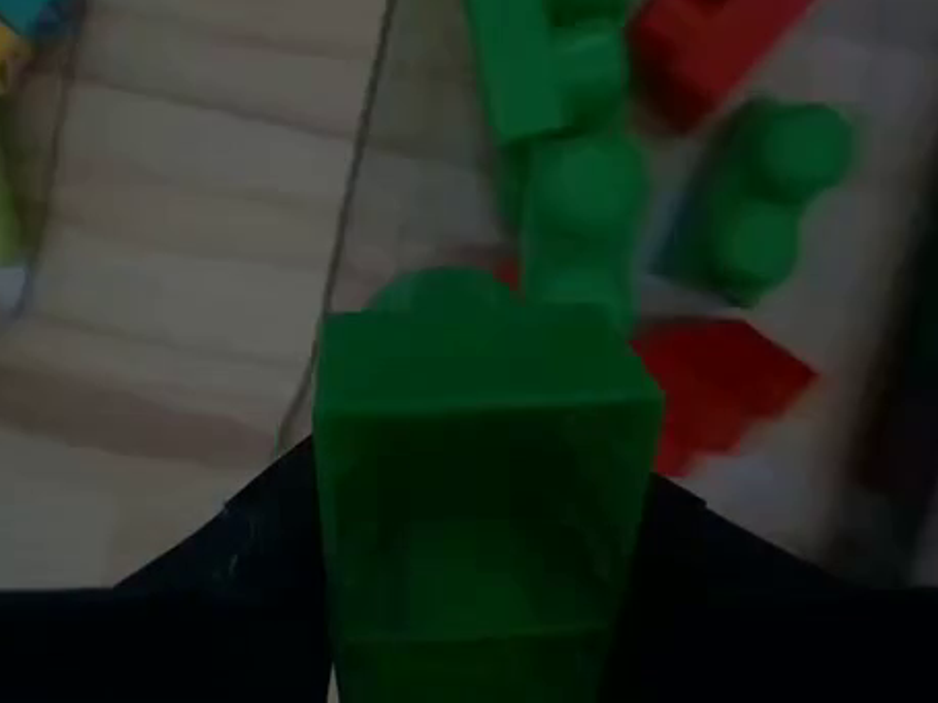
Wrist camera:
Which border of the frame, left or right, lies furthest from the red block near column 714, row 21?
Left
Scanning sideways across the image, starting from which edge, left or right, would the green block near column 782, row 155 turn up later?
Left
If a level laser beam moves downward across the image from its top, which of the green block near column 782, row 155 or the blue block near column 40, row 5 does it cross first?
The blue block
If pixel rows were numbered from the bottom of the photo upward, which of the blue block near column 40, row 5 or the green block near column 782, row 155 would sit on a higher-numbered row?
The blue block
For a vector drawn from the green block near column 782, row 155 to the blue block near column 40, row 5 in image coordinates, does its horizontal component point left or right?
Left
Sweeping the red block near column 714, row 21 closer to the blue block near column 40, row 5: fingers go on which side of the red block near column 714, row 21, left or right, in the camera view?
Right
